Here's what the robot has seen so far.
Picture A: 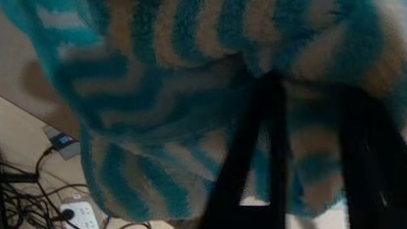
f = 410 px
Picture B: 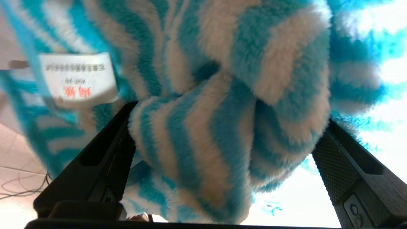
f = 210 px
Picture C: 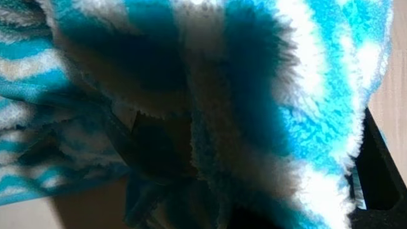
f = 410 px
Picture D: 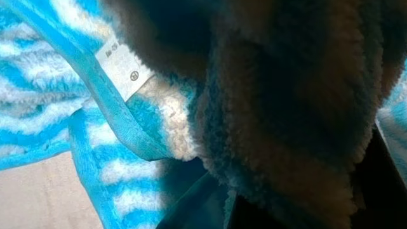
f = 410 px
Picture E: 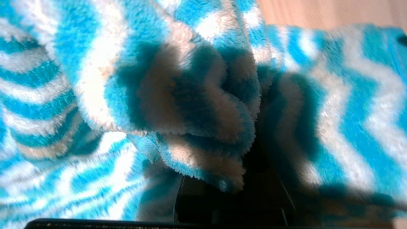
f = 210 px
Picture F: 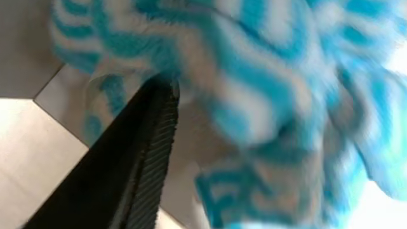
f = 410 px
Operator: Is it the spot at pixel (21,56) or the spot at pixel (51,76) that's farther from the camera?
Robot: The farther one is the spot at pixel (51,76).
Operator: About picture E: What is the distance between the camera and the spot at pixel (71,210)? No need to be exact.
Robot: The camera is 0.15 metres from the spot at pixel (71,210).
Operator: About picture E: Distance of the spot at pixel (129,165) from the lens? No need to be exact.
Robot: Somewhere near 0.14 metres.
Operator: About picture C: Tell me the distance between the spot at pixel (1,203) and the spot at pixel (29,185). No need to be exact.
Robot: roughly 0.03 metres
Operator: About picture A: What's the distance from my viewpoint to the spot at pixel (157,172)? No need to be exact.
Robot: Somewhere near 0.17 metres.
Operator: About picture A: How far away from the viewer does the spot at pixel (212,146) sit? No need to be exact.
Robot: Close to 0.15 metres.
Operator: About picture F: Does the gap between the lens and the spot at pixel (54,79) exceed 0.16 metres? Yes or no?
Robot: yes
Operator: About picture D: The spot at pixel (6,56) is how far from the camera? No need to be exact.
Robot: About 0.18 metres from the camera.
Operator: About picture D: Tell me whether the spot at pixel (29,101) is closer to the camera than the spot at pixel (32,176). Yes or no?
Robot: yes
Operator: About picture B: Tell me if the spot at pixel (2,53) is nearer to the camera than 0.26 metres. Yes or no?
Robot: yes
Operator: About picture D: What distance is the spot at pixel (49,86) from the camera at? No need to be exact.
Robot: It's 0.18 metres away.
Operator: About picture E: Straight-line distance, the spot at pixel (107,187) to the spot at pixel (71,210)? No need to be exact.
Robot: I get 0.03 metres.
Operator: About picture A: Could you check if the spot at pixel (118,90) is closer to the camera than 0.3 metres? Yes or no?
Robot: yes
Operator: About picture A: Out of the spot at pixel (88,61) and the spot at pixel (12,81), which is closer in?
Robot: That would be the spot at pixel (88,61).
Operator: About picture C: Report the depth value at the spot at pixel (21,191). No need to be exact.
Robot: 0.32 metres, roughly.
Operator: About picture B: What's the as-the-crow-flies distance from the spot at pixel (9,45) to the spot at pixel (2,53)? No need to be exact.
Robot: ~0.01 metres
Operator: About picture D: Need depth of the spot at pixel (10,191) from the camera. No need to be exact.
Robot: Roughly 0.23 metres.
